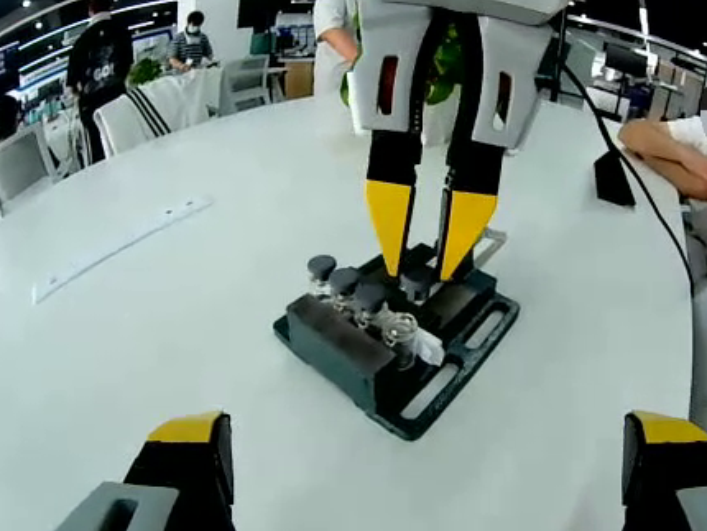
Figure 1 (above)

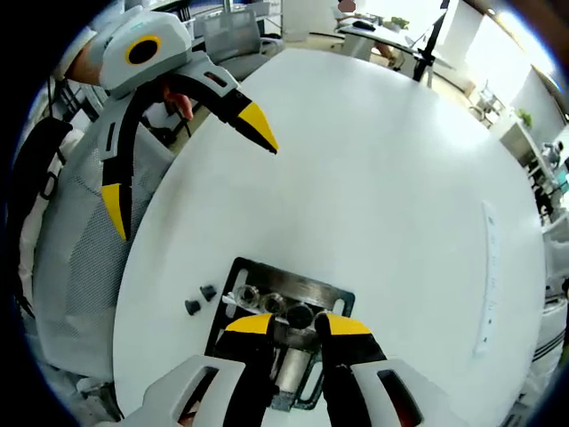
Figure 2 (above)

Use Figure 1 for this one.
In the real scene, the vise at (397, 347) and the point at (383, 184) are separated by 3.8 inches, point to point.
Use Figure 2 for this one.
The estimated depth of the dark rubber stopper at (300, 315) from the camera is 4.8 inches.
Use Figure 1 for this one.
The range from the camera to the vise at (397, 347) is 7.8 inches.
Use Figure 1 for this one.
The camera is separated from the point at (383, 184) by 6.1 inches.
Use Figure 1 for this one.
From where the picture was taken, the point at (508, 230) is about 15.1 inches away.
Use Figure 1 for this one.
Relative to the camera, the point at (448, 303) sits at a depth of 9.9 inches.
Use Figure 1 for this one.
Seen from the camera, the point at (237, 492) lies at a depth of 6.5 inches.
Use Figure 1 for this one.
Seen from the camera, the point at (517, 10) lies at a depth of 3.8 inches.
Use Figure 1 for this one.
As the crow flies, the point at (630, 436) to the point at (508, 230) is 13.4 inches.
